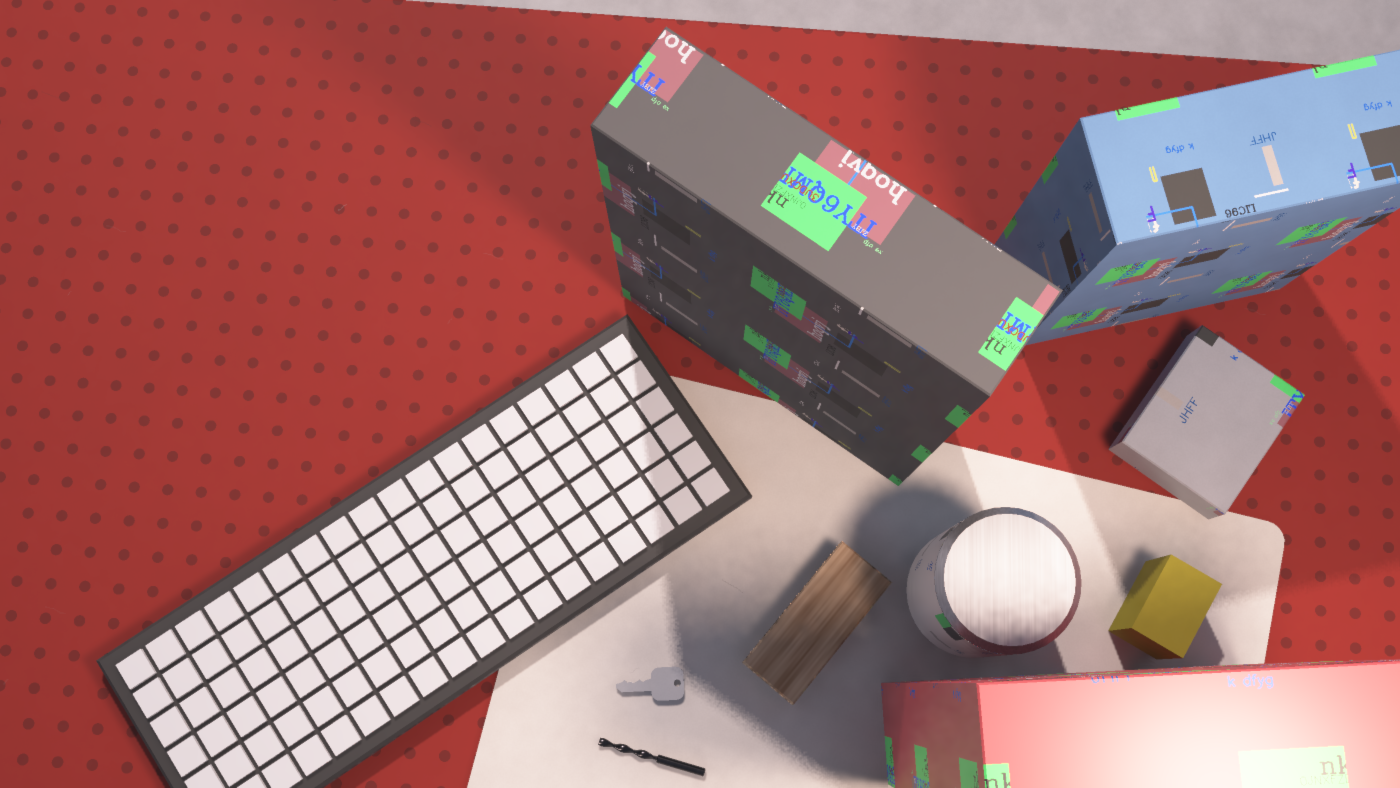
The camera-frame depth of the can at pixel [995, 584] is 73.3 centimeters.
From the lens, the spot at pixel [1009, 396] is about 86.6 centimeters away.
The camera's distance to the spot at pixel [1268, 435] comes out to 83.0 centimeters.
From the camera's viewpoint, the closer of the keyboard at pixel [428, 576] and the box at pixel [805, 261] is the box.
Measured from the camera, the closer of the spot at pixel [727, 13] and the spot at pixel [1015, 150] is the spot at pixel [1015, 150].
